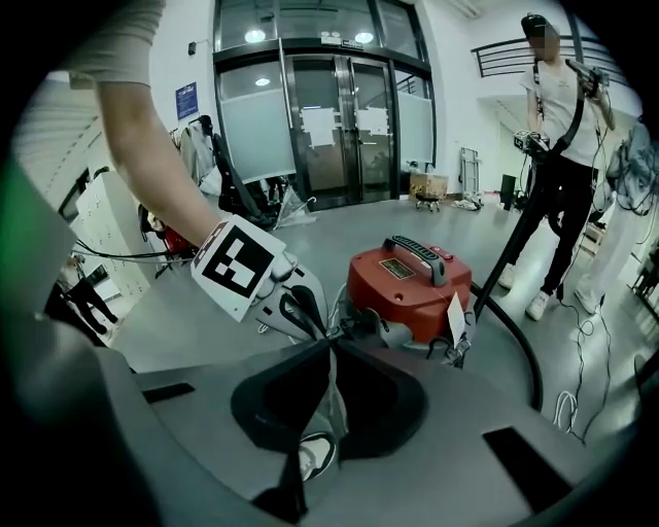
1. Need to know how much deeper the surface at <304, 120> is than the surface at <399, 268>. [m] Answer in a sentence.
The difference in camera distance, the surface at <304, 120> minus the surface at <399, 268>, is 1.41 m.
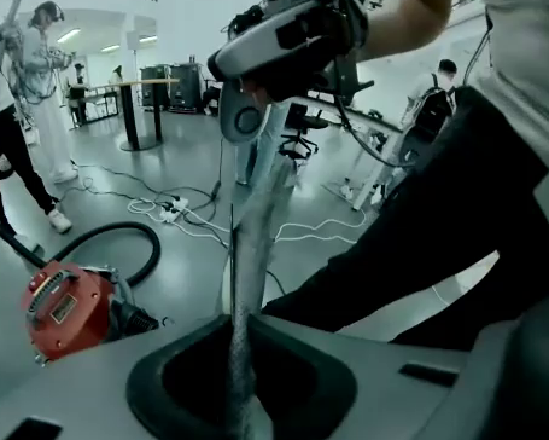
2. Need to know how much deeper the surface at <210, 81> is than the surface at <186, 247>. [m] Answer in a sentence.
The difference in camera distance, the surface at <210, 81> minus the surface at <186, 247>, is 2.36 m.
